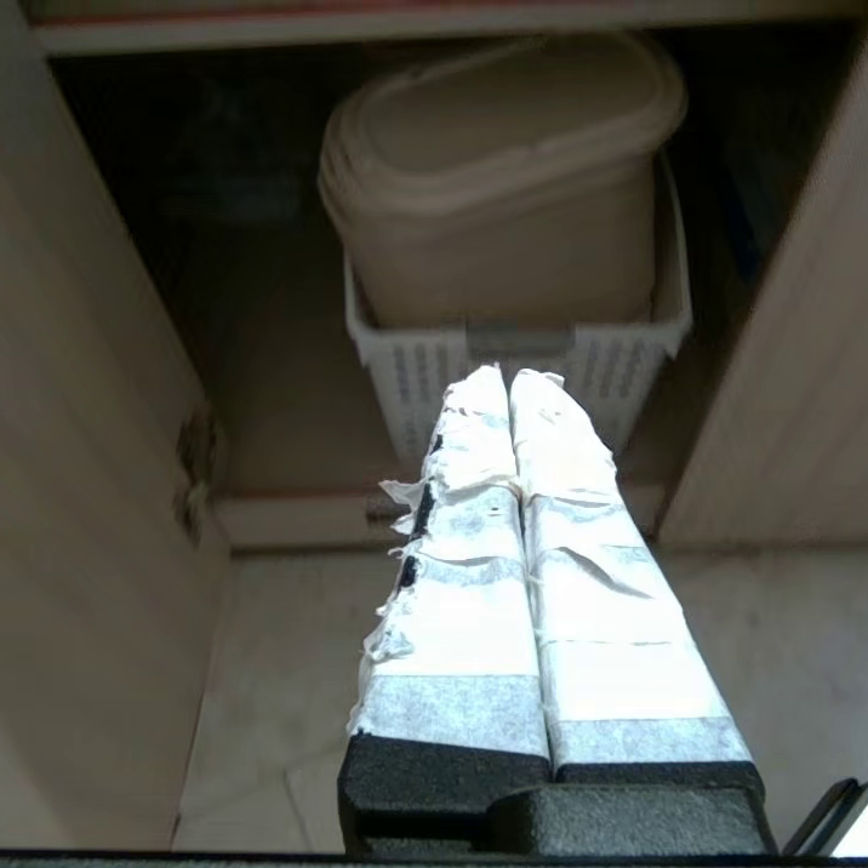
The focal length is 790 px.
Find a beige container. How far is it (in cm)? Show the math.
Position in the image: (491, 147)
Edges: (320, 182), (652, 180)
Apparent size = √((652 - 320)² + (182 - 180)²) = 332 px
True size ≈ 22.8 cm
Distance = focal length × true size / apparent size = 790 × 22.8 / 332 = 54.3 cm
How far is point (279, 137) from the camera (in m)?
0.944
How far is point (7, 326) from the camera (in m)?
0.396
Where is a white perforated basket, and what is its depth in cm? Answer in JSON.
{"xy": [604, 355], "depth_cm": 59.6}
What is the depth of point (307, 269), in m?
0.897
